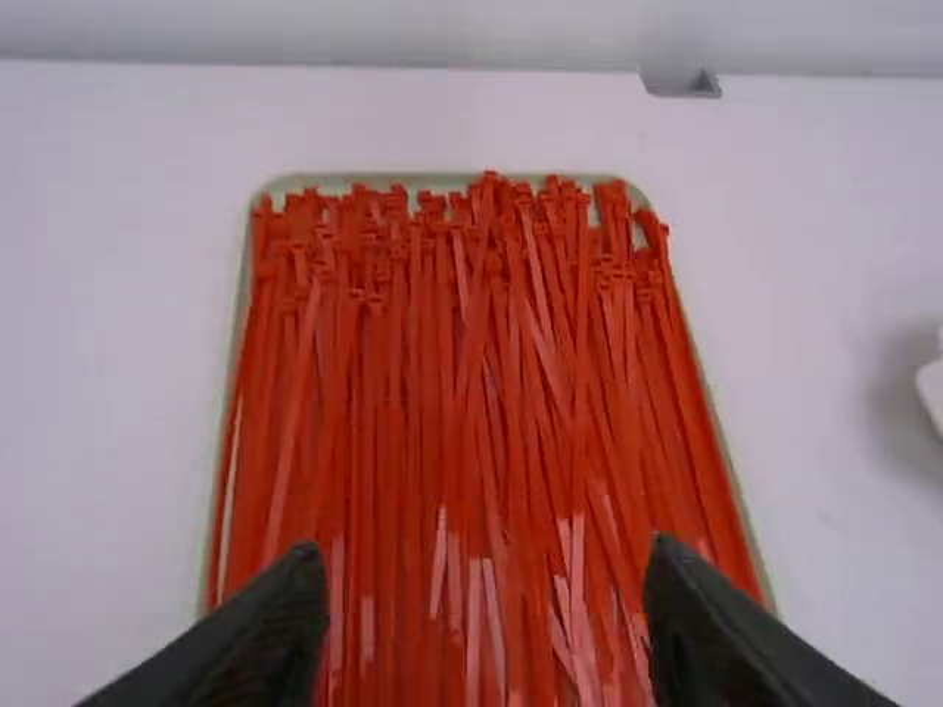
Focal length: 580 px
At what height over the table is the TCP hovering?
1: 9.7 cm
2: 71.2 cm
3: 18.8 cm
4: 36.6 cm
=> 3
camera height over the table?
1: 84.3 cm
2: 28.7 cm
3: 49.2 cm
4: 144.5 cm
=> 2
